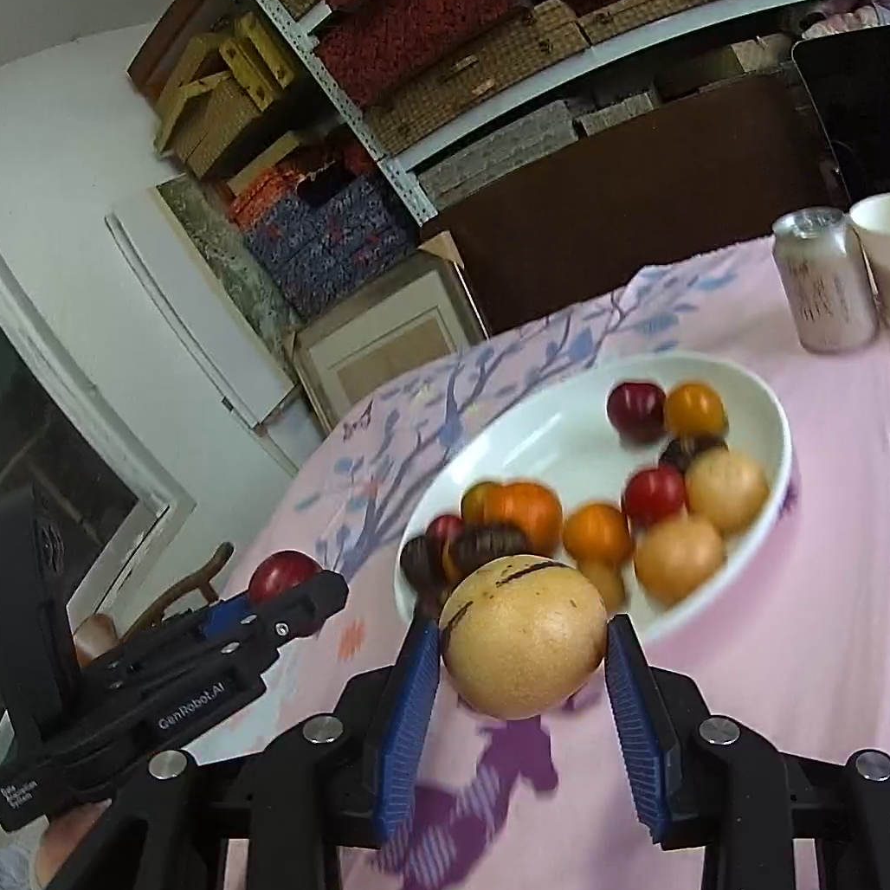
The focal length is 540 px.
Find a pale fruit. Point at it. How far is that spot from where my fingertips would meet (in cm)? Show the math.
Where the fingertips would meet: pixel (528, 642), depth ≈ 12.9 cm
Pale fruit: pixel (527, 622), depth ≈ 11.3 cm
Ahead = object depth - fingertip depth = 11.3 - 12.9 = -1.6 cm
Right of the fingertips ≈ 0.0 cm
Down from the fingertips ≈ -0.9 cm
Total distance = √(ahead² + right² + down²) = √((-1.6)² + 0.0² + (-0.9)²) = 1.8 cm
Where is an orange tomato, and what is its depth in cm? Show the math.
Pixel: (595, 532)
Edges: (593, 561), (606, 503)
Apparent size = √((606 - 593)² + (561 - 503)²) = 59 px
Actual size ≈ 3.1 cm
Distance = focal length · actual size / apparent size = 540 · 3.1 / 59 = 28.4 cm
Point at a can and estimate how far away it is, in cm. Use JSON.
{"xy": [821, 262], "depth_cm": 27.9}
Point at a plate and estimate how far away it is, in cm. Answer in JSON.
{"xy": [556, 438], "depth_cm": 40.4}
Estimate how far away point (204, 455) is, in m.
1.285
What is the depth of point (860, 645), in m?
0.186
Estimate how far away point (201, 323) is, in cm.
127.7
